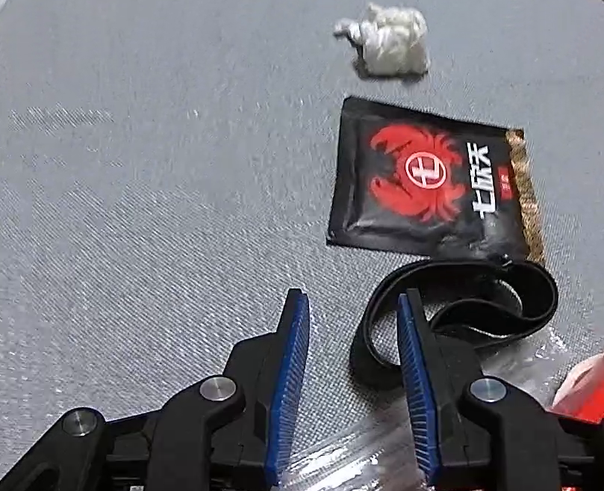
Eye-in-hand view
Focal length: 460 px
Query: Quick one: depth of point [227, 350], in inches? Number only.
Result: 5.7
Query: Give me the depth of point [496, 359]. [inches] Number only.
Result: 5.9
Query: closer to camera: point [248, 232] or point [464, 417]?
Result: point [464, 417]
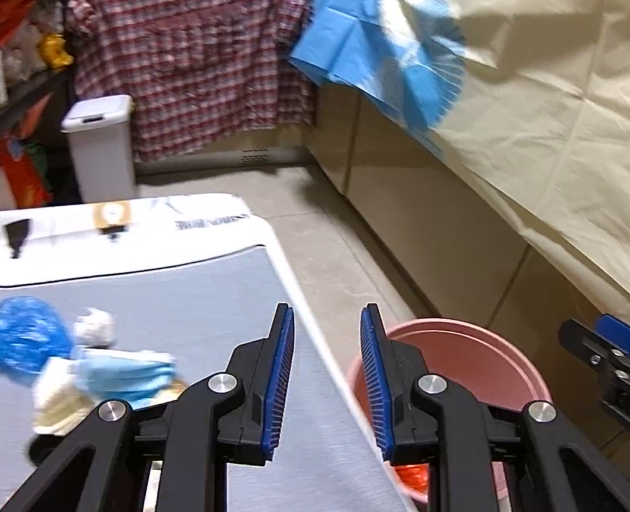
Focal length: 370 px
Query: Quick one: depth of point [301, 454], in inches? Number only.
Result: 10.6
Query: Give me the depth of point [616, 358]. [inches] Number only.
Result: 5.4
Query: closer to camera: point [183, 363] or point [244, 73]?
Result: point [183, 363]
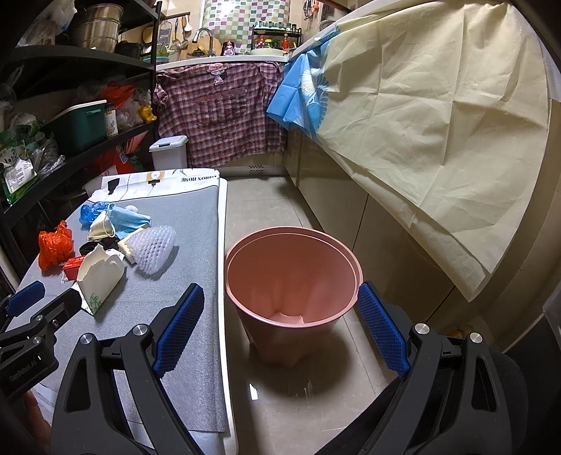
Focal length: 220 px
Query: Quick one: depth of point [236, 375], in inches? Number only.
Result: 16.9
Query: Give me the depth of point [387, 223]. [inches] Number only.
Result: 16.1
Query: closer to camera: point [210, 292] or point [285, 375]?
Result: point [210, 292]
